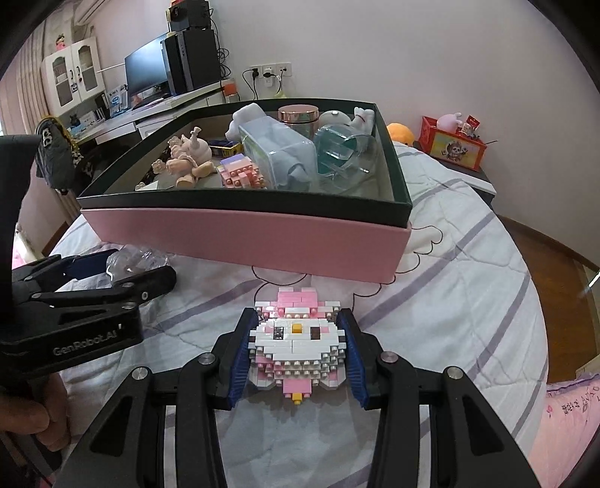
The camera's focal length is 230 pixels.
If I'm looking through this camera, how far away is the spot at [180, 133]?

The camera's distance to the spot at [180, 133] comes out to 10.8 inches.

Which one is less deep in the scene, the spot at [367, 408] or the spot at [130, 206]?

In the comparison between the spot at [367, 408] and the spot at [130, 206], the closer to the camera is the spot at [367, 408].

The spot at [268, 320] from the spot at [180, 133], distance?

The spot at [268, 320] and the spot at [180, 133] are 12.5 inches apart.

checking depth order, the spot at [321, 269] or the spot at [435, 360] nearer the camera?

Comparing the spot at [321, 269] and the spot at [435, 360], the smaller distance from the camera belongs to the spot at [435, 360].

